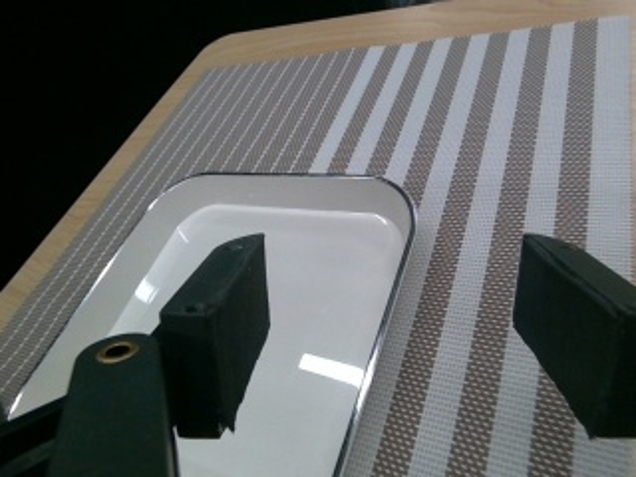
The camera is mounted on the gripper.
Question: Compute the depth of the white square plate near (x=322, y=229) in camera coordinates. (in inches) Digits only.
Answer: 8

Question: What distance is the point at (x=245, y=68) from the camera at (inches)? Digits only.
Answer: 13

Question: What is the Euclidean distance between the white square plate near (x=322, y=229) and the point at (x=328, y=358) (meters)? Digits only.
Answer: 0.06

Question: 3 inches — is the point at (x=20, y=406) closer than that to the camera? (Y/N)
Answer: N

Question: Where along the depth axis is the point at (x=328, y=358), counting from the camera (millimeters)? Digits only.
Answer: 166

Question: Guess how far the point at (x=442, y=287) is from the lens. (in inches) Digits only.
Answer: 6

